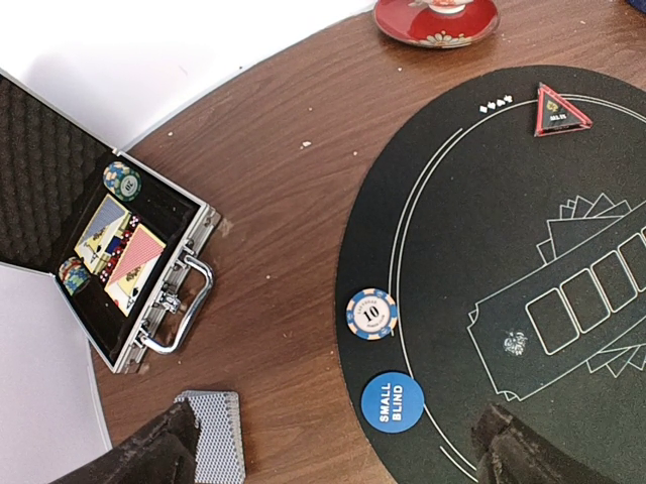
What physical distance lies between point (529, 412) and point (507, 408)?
1.9 centimetres

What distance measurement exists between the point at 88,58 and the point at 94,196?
18.6 cm

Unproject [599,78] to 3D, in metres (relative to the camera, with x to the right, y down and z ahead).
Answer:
(0.303, -0.197, 0.267)

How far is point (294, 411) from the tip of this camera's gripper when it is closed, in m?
0.19

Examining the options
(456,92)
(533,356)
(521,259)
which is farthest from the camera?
(456,92)

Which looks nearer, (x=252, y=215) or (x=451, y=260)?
(x=451, y=260)

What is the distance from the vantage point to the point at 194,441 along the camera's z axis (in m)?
0.09

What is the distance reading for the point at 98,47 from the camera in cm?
30.8

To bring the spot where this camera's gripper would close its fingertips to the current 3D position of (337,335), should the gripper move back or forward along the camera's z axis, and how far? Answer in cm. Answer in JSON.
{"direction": "forward", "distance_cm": 17.9}

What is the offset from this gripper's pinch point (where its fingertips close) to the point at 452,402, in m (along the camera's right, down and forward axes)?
(0.092, 0.063, 0.139)

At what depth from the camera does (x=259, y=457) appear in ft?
0.85

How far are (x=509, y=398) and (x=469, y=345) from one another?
0.06 meters

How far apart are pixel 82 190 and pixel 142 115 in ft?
0.48

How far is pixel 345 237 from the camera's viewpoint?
0.971ft

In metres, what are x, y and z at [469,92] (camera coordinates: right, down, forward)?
(0.143, -0.165, 0.305)

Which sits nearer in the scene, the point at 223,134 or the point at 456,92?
the point at 456,92

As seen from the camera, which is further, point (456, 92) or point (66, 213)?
point (66, 213)

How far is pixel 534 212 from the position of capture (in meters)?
0.26

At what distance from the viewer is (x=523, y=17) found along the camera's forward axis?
1.045 ft

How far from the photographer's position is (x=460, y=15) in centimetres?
33.5

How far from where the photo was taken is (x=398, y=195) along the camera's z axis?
29.4 cm

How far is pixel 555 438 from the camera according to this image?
19.9cm

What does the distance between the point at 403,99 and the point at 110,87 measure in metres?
0.39

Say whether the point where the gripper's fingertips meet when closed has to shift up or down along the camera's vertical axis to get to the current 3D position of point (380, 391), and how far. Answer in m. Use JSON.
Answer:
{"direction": "down", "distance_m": 0.056}

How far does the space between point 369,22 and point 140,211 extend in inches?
14.79

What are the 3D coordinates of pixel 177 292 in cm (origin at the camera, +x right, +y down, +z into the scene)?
(-16.1, 4.3, 32.9)

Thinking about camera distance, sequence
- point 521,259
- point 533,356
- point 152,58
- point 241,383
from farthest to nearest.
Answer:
1. point 152,58
2. point 241,383
3. point 521,259
4. point 533,356
